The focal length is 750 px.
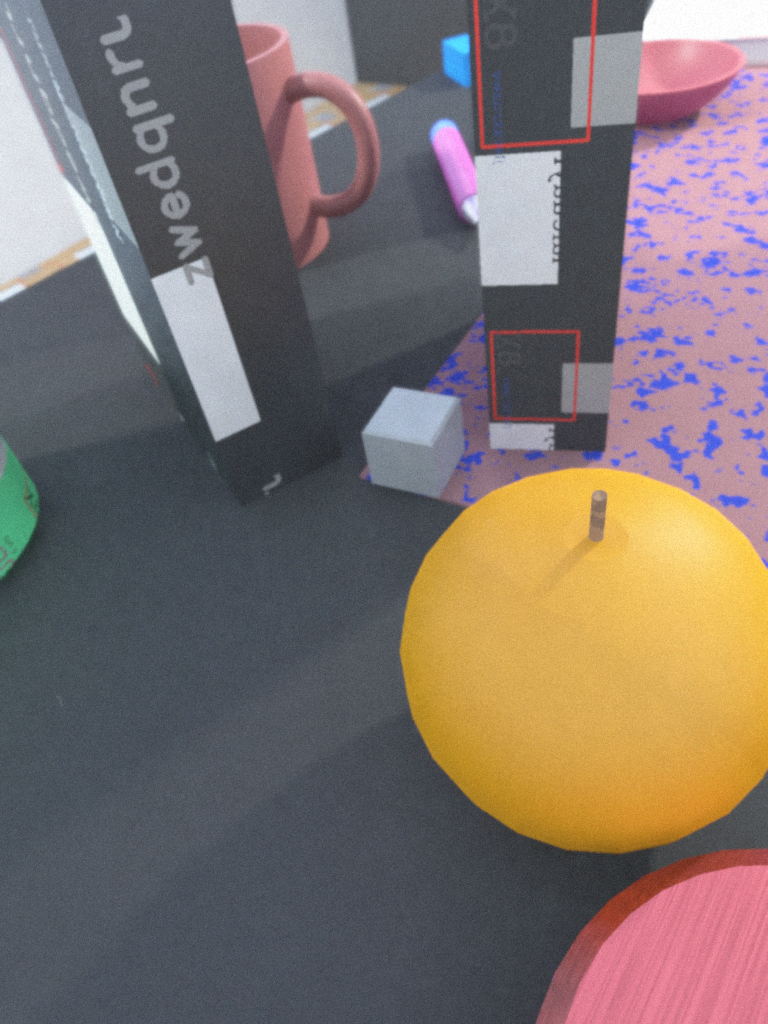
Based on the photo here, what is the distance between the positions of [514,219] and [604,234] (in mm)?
23

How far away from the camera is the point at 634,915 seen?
12.0cm

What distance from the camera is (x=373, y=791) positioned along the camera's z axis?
17.7 cm

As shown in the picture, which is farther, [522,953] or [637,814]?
[522,953]

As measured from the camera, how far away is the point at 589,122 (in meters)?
0.173

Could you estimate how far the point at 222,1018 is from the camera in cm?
14.9

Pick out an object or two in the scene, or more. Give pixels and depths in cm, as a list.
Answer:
- marker (457, 169): 38.1 cm

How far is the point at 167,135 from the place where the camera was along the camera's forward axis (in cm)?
17.4

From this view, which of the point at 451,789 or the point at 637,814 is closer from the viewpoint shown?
the point at 637,814

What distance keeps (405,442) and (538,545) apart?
10.1 cm

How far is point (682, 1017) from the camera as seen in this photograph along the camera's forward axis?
110mm

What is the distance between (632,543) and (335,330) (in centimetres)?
21.9

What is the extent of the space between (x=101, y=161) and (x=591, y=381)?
0.143 meters

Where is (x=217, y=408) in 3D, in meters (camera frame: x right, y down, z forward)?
(-0.050, -0.031, 0.223)

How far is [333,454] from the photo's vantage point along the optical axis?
10.17 inches

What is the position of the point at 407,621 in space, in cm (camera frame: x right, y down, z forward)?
(0.5, 2.2, 14.8)

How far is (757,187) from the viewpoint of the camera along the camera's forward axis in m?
0.352

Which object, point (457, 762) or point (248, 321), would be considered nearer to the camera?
point (457, 762)
